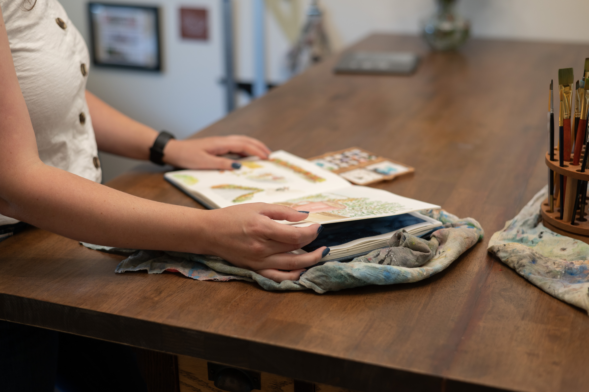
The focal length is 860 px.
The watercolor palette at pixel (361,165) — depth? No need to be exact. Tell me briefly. 1344 millimetres.
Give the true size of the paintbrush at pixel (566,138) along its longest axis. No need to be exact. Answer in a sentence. I'd put the paintbrush at pixel (566,138) at 190 millimetres.
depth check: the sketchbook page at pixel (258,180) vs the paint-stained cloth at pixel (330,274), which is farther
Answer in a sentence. The sketchbook page is farther.
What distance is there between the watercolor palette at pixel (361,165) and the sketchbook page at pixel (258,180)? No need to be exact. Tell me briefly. Estimated: 186 millimetres.
